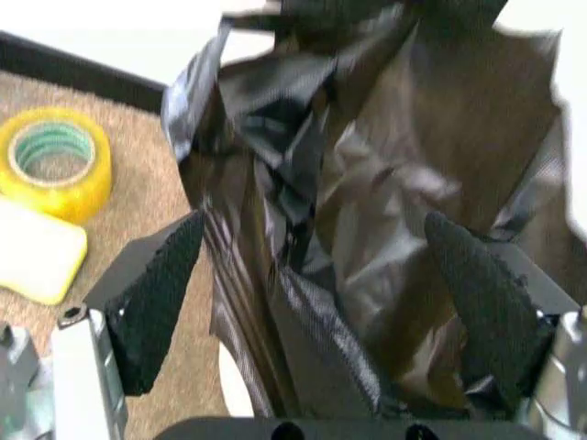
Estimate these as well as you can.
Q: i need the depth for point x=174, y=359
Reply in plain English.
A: Roughly 14.3 in from the viewpoint.
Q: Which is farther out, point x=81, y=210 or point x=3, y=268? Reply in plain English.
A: Point x=81, y=210 is farther.
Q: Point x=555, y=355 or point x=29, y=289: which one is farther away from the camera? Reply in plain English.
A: Farther: point x=29, y=289
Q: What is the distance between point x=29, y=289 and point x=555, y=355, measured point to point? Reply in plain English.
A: Estimated: 17.1 in.
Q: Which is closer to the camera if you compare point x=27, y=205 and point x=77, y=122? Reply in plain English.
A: Point x=27, y=205 is nearer.
